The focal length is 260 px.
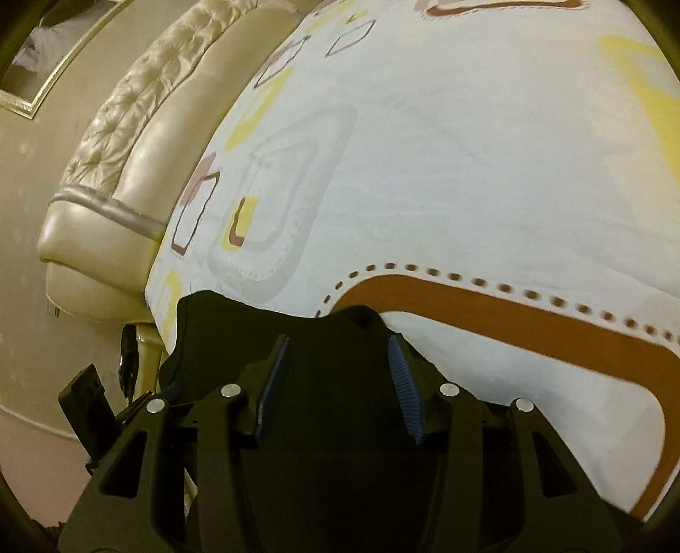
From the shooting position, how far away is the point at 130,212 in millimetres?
652

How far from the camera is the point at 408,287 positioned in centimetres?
13.7

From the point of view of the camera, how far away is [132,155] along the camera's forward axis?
63.2 centimetres

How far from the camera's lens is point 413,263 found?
139 mm

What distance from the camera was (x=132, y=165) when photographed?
63.6cm

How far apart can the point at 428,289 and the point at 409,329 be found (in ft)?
0.07

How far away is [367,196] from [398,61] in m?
0.18

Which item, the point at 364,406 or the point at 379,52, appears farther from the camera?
the point at 379,52

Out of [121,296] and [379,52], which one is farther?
[121,296]

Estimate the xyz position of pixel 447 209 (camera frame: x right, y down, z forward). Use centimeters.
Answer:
(5.9, -3.6, 13.3)

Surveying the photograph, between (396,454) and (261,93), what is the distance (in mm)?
782

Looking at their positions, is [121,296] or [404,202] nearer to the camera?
[404,202]

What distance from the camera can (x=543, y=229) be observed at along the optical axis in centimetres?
9.4

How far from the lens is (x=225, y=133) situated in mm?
649

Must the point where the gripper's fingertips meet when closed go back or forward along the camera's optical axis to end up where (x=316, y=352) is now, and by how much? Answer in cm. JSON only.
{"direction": "forward", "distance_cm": 2.3}

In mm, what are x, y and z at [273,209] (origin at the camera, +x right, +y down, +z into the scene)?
(-71, -69, 268)

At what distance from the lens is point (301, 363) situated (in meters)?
0.15

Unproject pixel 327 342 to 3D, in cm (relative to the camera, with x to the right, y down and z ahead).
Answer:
(-0.7, 4.0, 15.1)

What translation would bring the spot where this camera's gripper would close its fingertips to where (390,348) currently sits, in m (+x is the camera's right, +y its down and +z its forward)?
(0.022, -0.003, -0.014)

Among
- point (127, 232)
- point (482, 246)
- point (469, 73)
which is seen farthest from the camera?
point (127, 232)

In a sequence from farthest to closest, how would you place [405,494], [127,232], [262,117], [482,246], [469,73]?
[127,232]
[262,117]
[469,73]
[482,246]
[405,494]

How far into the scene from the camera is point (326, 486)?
10.6 cm

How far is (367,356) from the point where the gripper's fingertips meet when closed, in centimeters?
1.6

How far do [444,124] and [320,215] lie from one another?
0.12 meters

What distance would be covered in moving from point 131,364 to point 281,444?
97.2 cm

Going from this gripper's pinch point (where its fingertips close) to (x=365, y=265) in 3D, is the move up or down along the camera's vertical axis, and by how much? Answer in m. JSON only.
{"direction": "up", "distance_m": 0.042}

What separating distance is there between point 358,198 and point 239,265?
0.17 m
